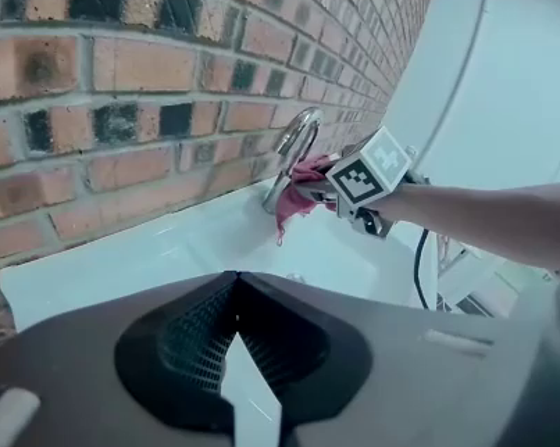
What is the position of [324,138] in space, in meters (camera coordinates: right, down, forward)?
(0.154, -0.273, 0.655)

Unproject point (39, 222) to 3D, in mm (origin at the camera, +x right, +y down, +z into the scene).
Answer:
(-258, 17, 142)

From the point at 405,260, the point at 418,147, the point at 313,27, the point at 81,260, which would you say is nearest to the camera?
the point at 81,260

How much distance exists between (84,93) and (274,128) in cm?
33.0

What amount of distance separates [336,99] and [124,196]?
1.909 ft

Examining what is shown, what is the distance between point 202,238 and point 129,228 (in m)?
0.121

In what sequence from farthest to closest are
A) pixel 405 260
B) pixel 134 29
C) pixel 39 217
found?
1. pixel 405 260
2. pixel 39 217
3. pixel 134 29

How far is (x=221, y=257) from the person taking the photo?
35.7cm

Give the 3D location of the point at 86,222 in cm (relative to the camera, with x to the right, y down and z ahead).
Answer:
(-23.6, 1.2, 19.6)

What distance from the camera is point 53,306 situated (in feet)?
0.540

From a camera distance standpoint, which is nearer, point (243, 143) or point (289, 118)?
point (243, 143)

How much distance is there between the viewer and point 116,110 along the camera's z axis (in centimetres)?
14.0

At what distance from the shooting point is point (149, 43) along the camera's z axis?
0.119 metres

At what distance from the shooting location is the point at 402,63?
38.16 inches

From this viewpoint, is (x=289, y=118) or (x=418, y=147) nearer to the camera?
(x=289, y=118)

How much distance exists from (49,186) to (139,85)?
143 millimetres

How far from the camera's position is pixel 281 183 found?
438mm

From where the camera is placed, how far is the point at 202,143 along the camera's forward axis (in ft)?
0.871

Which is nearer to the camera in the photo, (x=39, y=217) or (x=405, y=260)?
(x=39, y=217)

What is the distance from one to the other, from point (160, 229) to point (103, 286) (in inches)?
4.69

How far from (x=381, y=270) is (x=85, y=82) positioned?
0.689 metres

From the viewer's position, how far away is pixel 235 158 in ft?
1.159

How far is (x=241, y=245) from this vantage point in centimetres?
39.3
